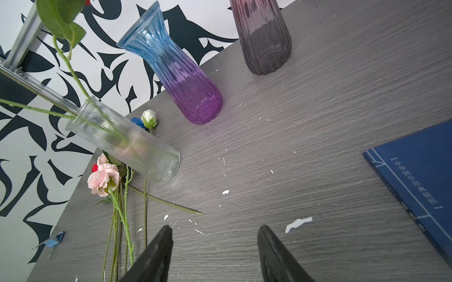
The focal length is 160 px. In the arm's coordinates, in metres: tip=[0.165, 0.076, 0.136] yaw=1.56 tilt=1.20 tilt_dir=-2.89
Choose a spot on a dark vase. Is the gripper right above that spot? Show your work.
Dark vase: pixel (266, 40)
Spot straight below the gripper: (280, 251)
Error right in the picture ≈ 0.072 m (measured parallel to the ground, though from here the point appears left of the landing spot)
Error up in the picture ≈ 0.322 m
Picture right, in the arm's axes = (cos(yaw), sin(yaw)) = (cos(1.56), sin(1.56)) = (0.011, 1.000)
Picture up, in the arm's axes = (-sin(yaw), cos(yaw)) = (-1.000, 0.011)
Move = error right × picture right + error up × picture up = 0.072 × (0.011, 1.000) + 0.322 × (-1.000, 0.011) = (-0.321, 0.076) m
Target = tip + move = (0.165, 0.076) + (-0.321, 0.076) = (-0.156, 0.152) m
Length of the move = √((-0.321)² + 0.076²) = 0.330 m
Lined up (within 0.02 m)? 0.330 ≥ 0.02, so no
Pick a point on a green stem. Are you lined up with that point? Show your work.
Green stem: pixel (159, 200)
Spot straight below the gripper: (280, 251)
Error right in the picture ≈ -0.233 m
Error up in the picture ≈ 0.100 m
Picture right, in the arm's axes = (cos(yaw), sin(yaw)) = (cos(1.56), sin(1.56)) = (0.011, 1.000)
Picture up, in the arm's axes = (-sin(yaw), cos(yaw)) = (-1.000, 0.011)
Move = error right × picture right + error up × picture up = -0.233 × (0.011, 1.000) + 0.100 × (-1.000, 0.011) = (-0.103, -0.232) m
Target = tip + move = (0.165, 0.076) + (-0.103, -0.232) = (0.062, -0.156) m
Length of the move = √((-0.103)² + (-0.232)²) = 0.254 m
Lined up (within 0.02 m)? 0.254 ≥ 0.02, so no
